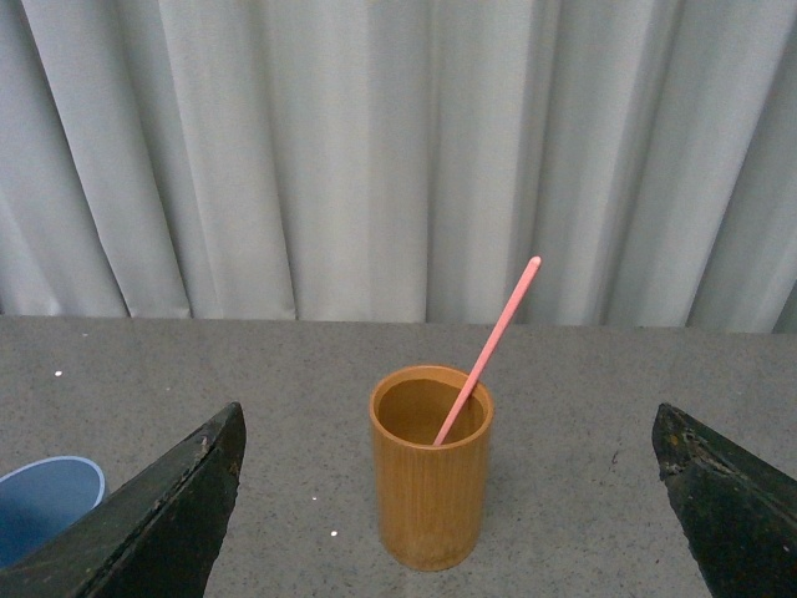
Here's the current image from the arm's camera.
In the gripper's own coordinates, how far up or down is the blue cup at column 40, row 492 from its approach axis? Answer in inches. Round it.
You'd move 7 in down.

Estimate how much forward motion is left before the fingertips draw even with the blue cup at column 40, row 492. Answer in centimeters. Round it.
The blue cup at column 40, row 492 is 12 cm ahead.

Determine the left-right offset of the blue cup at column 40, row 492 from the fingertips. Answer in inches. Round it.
9 in to the left, approximately.

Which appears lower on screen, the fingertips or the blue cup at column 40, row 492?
The blue cup at column 40, row 492 is lower in the 2D image.

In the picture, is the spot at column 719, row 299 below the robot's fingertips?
No.

